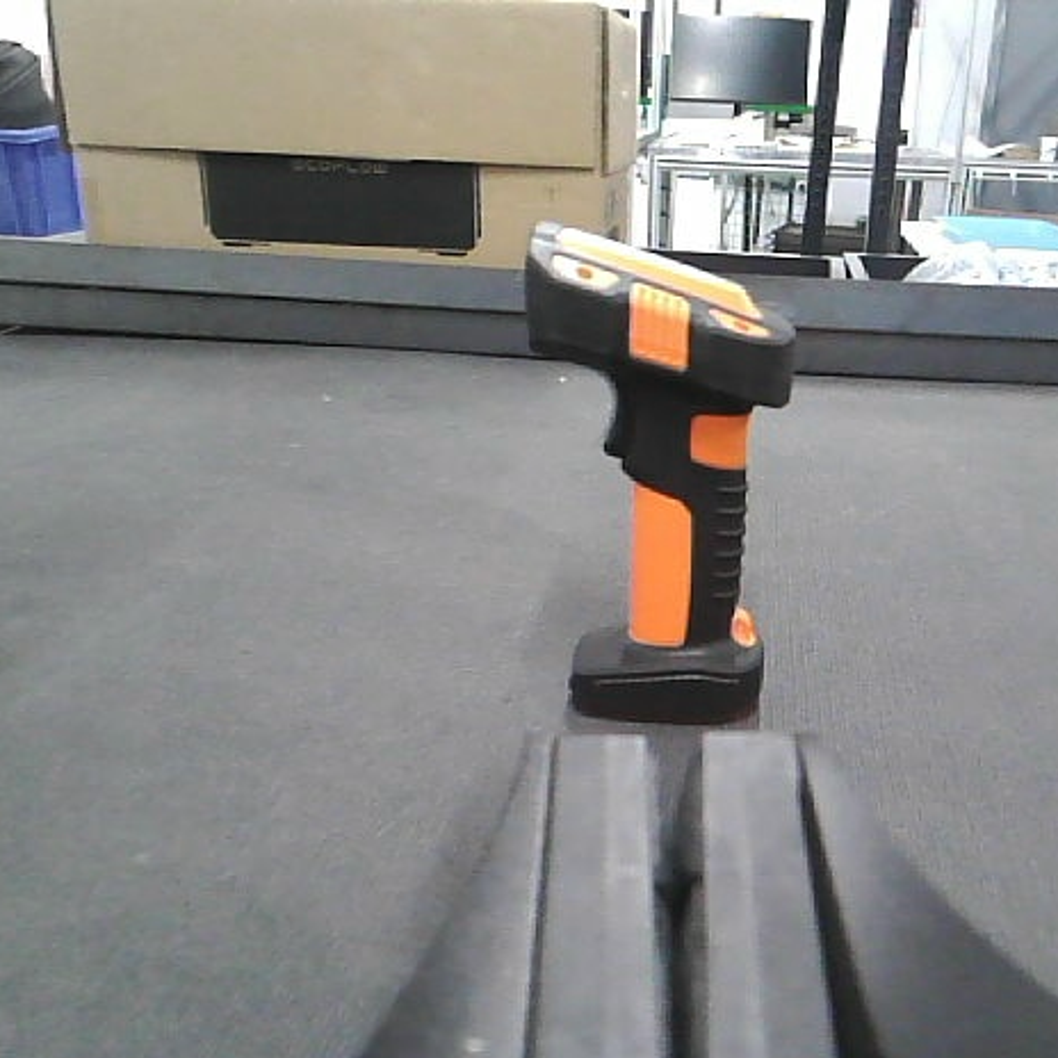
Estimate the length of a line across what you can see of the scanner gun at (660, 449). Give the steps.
Actual span ~ 18.2 cm
Endpoints: (660, 256), (660, 721)
Span in the image = 721 - 256 = 465 px
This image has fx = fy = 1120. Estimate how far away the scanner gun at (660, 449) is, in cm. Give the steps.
Distance from the camera = focal length * actual span / span in the image = 1120 * 18.2 / 465 = 43.8 cm
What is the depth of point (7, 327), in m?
1.12
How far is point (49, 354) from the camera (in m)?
0.99
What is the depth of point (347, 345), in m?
1.04
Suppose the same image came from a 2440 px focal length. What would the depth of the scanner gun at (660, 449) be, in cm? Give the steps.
Distance from the camera = focal length * actual span / span in the image = 2440 * 18.2 / 465 = 95.5 cm
